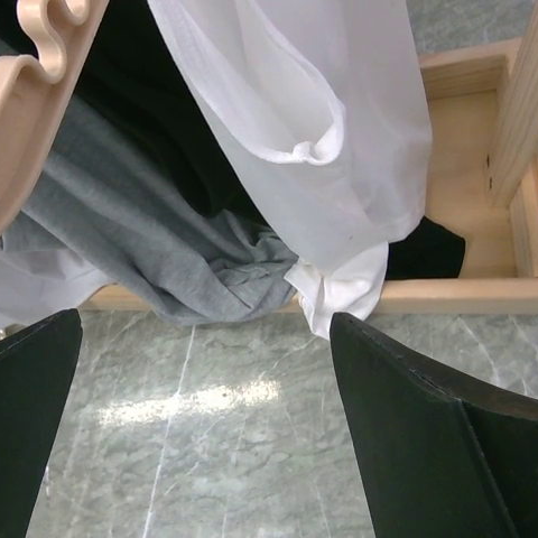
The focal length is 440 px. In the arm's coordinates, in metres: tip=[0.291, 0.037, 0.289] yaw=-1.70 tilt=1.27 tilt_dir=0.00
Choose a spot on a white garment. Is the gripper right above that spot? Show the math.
White garment: pixel (307, 89)
Going straight down, the gripper lands at: (202, 321)
Gap right in the image ≈ 0.042 m
Gap up in the image ≈ 0.077 m
Image right, in the arm's axes = (cos(yaw), sin(yaw)) = (cos(-1.70), sin(-1.70)) = (-0.129, -0.992)
Image up, in the arm's axes = (-sin(yaw), cos(yaw)) = (0.992, -0.129)
Move = gap right × image right + gap up × image up = 0.042 × (-0.129, -0.992) + 0.077 × (0.992, -0.129) = (0.071, -0.052) m
Goal = tip + move = (0.291, 0.037) + (0.071, -0.052) = (0.362, -0.015) m
Distance to move = √(0.071² + (-0.052)²) = 0.088 m
Lined up (within 0.02 m)? 0.088 ≥ 0.02, so no
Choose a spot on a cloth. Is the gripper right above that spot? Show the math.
Cloth: pixel (103, 202)
Going straight down, the gripper lands at: (202, 321)
Gap right in the image ≈ -0.110 m
Gap up in the image ≈ 0.108 m
Image right, in the arm's axes = (cos(yaw), sin(yaw)) = (cos(-1.70), sin(-1.70)) = (-0.129, -0.992)
Image up, in the arm's axes = (-sin(yaw), cos(yaw)) = (0.992, -0.129)
Move = gap right × image right + gap up × image up = -0.110 × (-0.129, -0.992) + 0.108 × (0.992, -0.129) = (0.121, 0.095) m
Goal = tip + move = (0.291, 0.037) + (0.121, 0.095) = (0.412, 0.132) m
Distance to move = √(0.121² + 0.095²) = 0.154 m
Lined up (within 0.02 m)? 0.154 ≥ 0.02, so no
